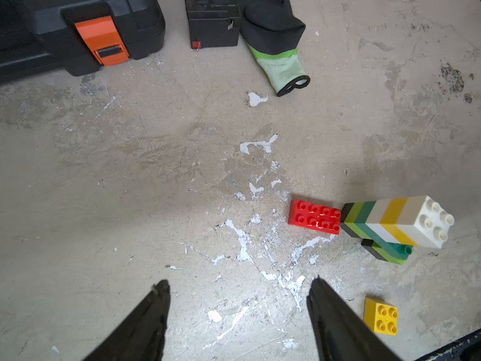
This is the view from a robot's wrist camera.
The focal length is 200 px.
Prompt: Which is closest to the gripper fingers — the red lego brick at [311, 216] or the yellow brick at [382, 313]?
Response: the red lego brick

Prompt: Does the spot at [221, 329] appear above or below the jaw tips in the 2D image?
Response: below

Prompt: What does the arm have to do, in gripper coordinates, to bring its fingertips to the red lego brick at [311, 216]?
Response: 8.8 cm to the right / 7.3 cm down / 15.0 cm forward

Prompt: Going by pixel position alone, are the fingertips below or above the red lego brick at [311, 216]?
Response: below

